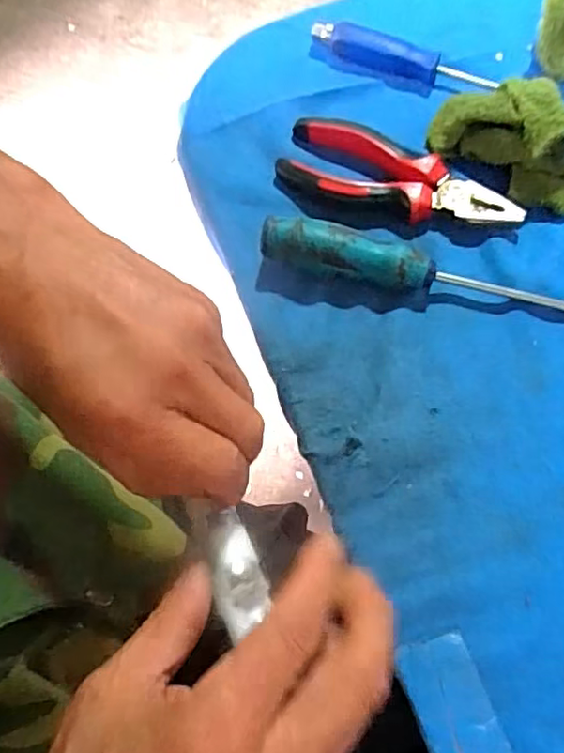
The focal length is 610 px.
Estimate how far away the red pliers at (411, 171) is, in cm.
39.7
